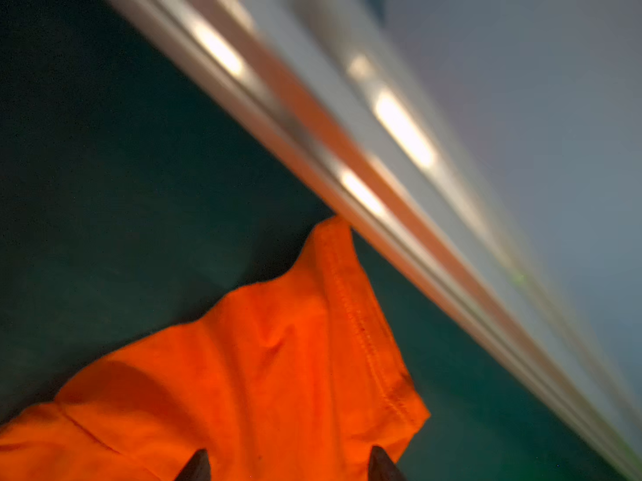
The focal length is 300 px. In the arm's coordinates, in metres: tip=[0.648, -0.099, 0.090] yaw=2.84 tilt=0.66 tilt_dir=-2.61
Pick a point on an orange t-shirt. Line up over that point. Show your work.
Orange t-shirt: at (278, 383)
Spot straight below the gripper: (225, 377)
Error right in the image ≈ 0.031 m
Error up in the image ≈ -0.008 m
Image right, in the arm's axes = (cos(yaw), sin(yaw)) = (cos(2.84), sin(2.84)) = (-0.955, 0.297)
Image up, in the arm's axes = (-sin(yaw), cos(yaw)) = (-0.297, -0.955)
Move = error right · image right + error up · image up = 0.031 · (-0.955, 0.297) + (-0.008) · (-0.297, -0.955) = (-0.027, 0.017) m
New position = tip + move = (0.648, -0.099) + (-0.027, 0.017) = (0.621, -0.082) m
Length of the move = √((-0.027)² + 0.017²) = 0.032 m
Already lined up (within 0.02 m)? 0.032 ≥ 0.02, so no
